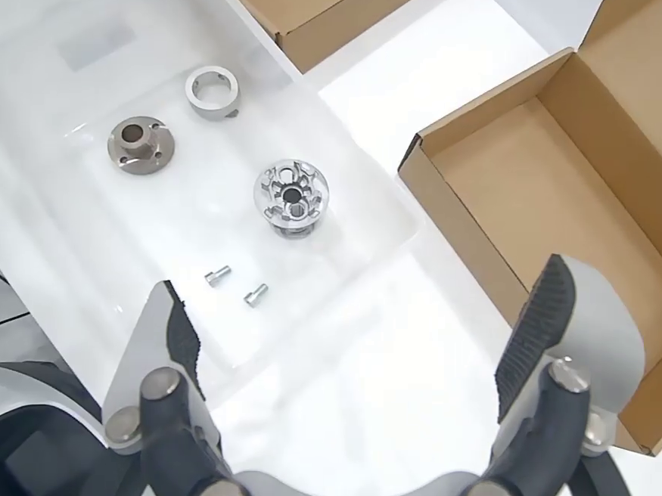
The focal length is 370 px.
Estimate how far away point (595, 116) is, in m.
0.367
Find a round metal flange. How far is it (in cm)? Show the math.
Pixel: (139, 143)
Edge pixels: (141, 116), (141, 174)
Apparent span = 174 − 116 = 58 px
Actual span ≈ 5.0 cm
Depth = focal length × actual span / apparent span = 370 × 5.0 / 58 = 31.9 cm
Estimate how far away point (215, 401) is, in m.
0.292
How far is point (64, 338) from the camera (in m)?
0.283
